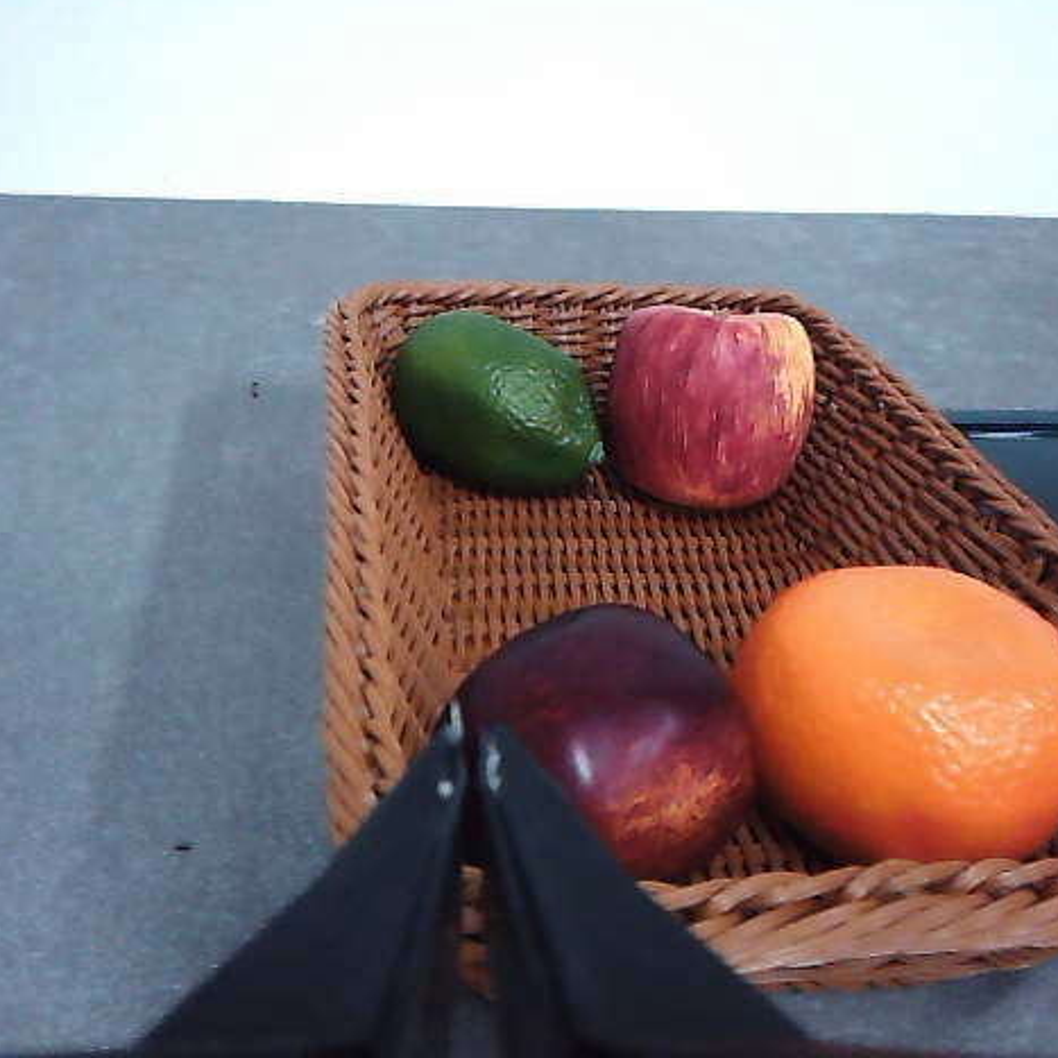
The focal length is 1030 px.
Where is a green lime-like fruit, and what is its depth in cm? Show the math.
Pixel: (490, 402)
Edge pixels: (398, 358), (600, 459)
Apparent size = sqrt((600 - 398)**2 + (459 - 358)**2) = 226 px
True size ~ 8.0 cm
Distance from the camera = focal length * true size / apparent size = 1030 * 8.0 / 226 = 36.5 cm
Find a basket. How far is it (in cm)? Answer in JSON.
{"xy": [440, 569], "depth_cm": 33.2}
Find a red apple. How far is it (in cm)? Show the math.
Pixel: (712, 390)
Edge pixels: (607, 401), (809, 414)
Apparent size = sqrt((809 - 607)**2 + (414 - 401)**2) = 202 px
True size ~ 6.7 cm
Distance from the camera = focal length * true size / apparent size = 1030 * 6.7 / 202 = 34.2 cm
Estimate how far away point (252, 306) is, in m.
0.541
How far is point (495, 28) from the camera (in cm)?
65.9
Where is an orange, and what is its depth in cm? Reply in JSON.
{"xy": [923, 712], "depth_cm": 21.2}
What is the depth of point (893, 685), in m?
0.216
